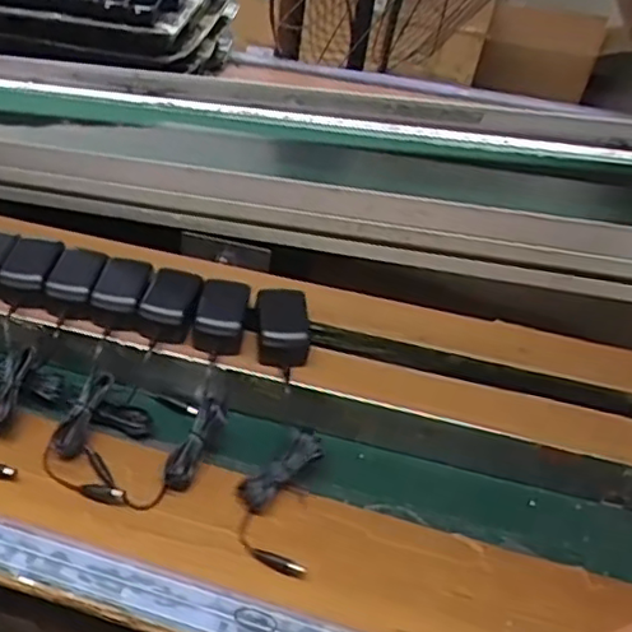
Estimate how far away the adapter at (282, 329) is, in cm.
61.7
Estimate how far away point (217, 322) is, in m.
0.607
